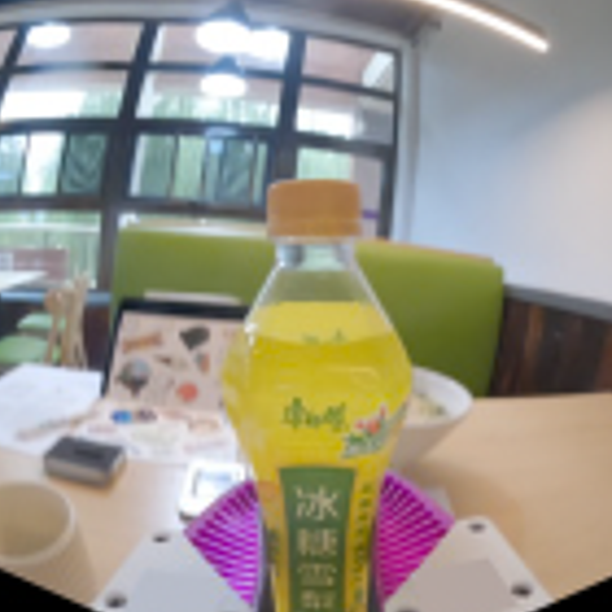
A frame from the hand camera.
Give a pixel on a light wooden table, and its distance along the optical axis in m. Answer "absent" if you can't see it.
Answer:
column 592, row 469, 0.36 meters
